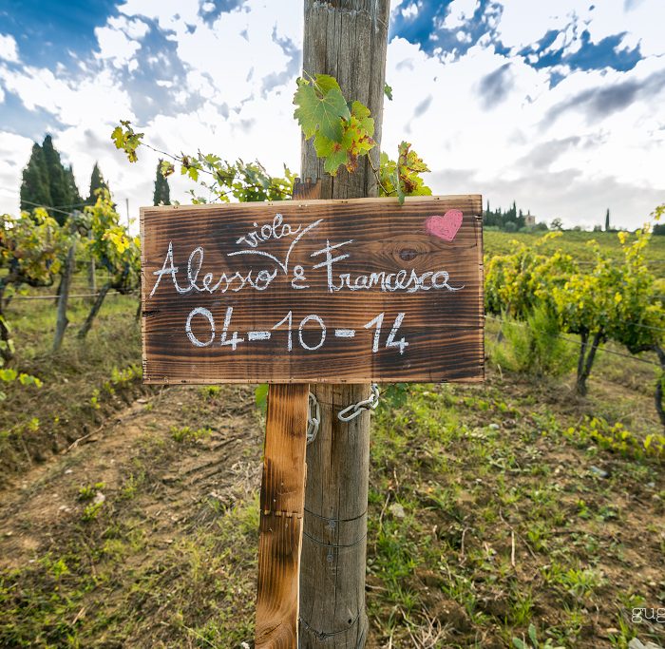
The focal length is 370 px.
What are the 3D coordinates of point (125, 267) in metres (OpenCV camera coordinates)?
(-4.53, -1.25, 8.19)

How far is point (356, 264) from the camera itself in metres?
1.08

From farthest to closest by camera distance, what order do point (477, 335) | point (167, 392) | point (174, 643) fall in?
point (167, 392) → point (174, 643) → point (477, 335)

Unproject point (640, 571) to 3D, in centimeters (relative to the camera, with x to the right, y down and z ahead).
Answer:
(181, 145, 220)

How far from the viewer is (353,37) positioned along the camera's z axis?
1.16 metres

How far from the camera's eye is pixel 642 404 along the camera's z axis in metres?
5.91

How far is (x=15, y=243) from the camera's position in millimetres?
5480

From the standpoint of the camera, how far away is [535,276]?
670 cm

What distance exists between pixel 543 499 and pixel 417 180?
266 cm

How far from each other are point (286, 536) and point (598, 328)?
5.59 meters

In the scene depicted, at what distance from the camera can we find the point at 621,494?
9.75 feet

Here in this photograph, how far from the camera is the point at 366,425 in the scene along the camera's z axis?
53.6 inches

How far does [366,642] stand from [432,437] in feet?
6.59

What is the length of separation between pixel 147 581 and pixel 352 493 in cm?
163

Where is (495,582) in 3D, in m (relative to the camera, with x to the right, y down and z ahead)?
(0.90, 1.42, 2.06)

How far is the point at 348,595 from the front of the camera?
1.40m

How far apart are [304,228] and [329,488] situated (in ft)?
2.95

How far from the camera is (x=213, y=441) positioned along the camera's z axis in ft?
12.3

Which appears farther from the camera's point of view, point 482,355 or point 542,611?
point 542,611

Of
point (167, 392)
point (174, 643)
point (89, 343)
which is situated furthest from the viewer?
point (89, 343)

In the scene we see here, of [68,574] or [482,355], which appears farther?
[68,574]

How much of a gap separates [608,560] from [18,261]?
745cm

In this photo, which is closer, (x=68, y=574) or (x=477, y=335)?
(x=477, y=335)
